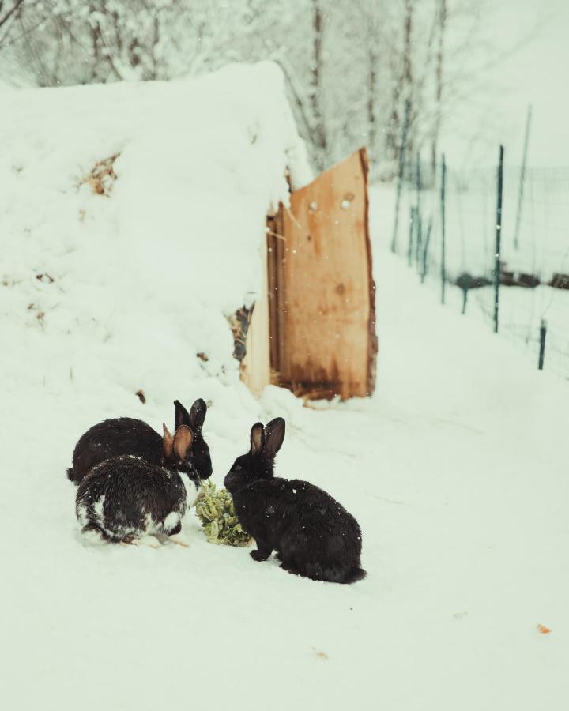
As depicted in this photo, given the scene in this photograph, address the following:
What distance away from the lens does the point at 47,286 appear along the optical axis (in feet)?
15.8

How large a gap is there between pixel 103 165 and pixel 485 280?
655 centimetres

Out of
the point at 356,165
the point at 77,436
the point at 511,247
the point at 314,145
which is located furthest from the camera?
the point at 314,145

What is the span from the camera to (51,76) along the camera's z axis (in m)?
11.2

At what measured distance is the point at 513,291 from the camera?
9.66 meters

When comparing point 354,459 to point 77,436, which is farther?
point 354,459

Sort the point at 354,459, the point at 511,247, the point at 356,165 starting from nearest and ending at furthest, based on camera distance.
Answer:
the point at 354,459, the point at 356,165, the point at 511,247

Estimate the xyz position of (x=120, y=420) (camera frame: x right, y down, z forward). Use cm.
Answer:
(-87, 35, 345)

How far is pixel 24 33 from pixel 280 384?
22.0ft

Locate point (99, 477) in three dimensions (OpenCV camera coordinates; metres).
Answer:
(-0.78, 0.51, 2.73)

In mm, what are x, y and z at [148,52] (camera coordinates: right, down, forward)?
(-2280, -5070, 10836)

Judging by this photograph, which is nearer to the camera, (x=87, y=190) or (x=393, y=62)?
(x=87, y=190)

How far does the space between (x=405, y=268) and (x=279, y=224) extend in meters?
4.37

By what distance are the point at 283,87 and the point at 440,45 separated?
1476 centimetres

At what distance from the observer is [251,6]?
12.8 metres

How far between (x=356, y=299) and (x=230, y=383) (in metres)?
1.99

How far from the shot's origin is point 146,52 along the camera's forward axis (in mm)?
10844

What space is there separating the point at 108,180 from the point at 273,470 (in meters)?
3.10

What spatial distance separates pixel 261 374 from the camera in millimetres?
6207

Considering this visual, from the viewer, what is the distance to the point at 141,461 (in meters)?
2.93

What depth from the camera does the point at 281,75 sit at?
6.88 metres

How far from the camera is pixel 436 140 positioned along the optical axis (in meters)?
19.9

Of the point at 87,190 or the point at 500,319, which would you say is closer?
the point at 87,190
